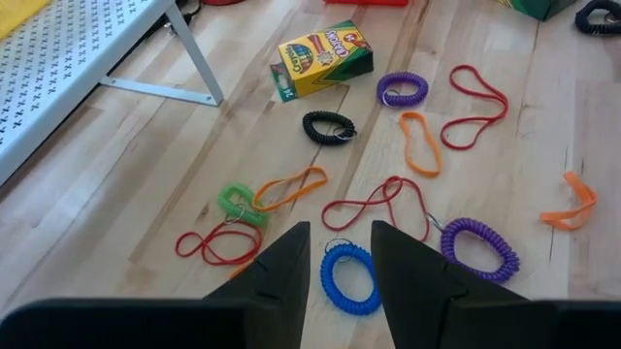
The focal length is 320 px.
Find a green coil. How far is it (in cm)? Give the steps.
Pixel: (240, 212)
Edges: (231, 217), (253, 199)
Size in the image = √((253 - 231)² + (217 - 199)²) = 28 px
True size ≈ 2.7 cm
Distance from the camera = focal length · true size / size in the image = 320 · 2.7 / 28 = 30.9 cm
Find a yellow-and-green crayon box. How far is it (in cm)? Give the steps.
Pixel: (326, 57)
Edges: (274, 76), (366, 42)
Size in the image = √((366 - 274)² + (76 - 42)²) = 98 px
True size ≈ 11.9 cm
Distance from the camera = focal length · true size / size in the image = 320 · 11.9 / 98 = 38.9 cm
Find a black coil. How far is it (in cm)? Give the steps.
Pixel: (326, 116)
Edges: (304, 128), (354, 128)
Size in the image = 354 - 304 = 50 px
True size ≈ 5.3 cm
Distance from the camera = focal length · true size / size in the image = 320 · 5.3 / 50 = 33.9 cm
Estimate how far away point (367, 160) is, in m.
0.308
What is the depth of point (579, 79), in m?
0.312
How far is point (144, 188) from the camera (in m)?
0.340
